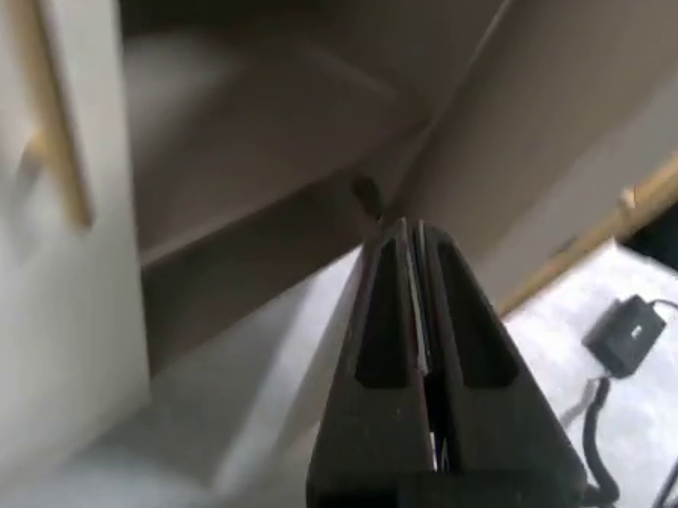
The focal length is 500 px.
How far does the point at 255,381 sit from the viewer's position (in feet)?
2.639

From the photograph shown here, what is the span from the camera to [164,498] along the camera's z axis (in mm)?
673

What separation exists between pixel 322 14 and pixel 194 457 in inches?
24.12

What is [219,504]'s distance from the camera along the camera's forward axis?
2.270 feet

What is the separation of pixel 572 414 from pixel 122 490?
80.4cm

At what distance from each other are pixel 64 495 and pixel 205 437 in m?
0.181

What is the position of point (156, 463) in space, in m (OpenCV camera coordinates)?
(-0.249, 0.289, 0.692)

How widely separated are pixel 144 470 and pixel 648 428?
1.004m

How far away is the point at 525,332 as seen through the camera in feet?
3.237

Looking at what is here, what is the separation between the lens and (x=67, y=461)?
2.167 ft

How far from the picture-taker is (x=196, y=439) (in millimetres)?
727

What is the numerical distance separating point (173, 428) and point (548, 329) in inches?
29.42

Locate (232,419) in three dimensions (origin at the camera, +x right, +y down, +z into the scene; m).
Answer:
(-0.160, 0.252, 0.760)

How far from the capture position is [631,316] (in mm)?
1113

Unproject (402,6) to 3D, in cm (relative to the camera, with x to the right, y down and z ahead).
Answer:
(6.8, -25.9, 51.6)

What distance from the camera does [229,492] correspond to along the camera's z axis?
0.705 metres

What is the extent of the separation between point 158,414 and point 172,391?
0.124ft

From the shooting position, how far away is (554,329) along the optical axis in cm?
102.3
